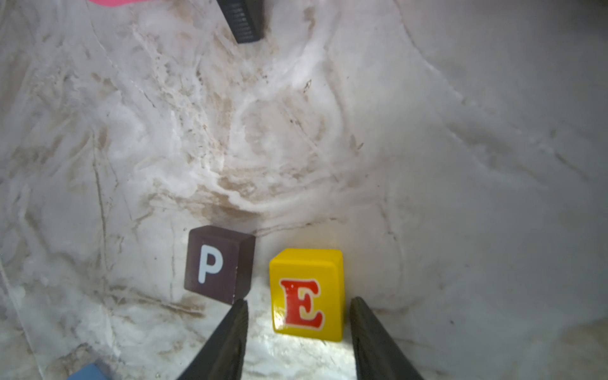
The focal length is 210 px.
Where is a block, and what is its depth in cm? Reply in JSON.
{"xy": [220, 248], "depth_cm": 10.1}
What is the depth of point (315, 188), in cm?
10.3
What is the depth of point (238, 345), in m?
0.082
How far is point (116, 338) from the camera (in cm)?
14.3
